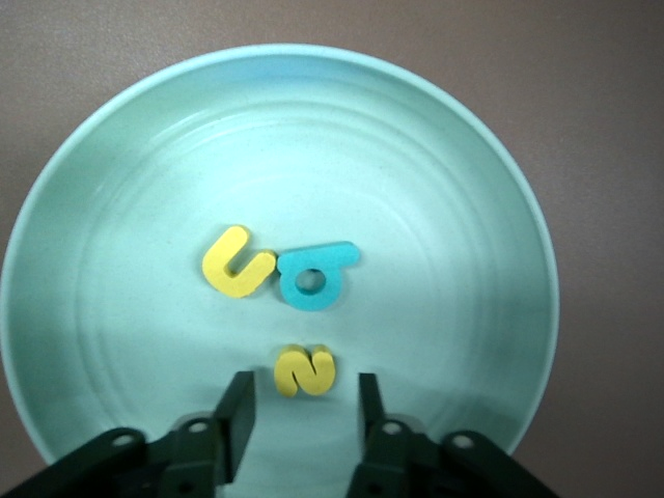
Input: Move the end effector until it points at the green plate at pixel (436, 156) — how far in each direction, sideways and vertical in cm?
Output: right 4.9, up 9.6
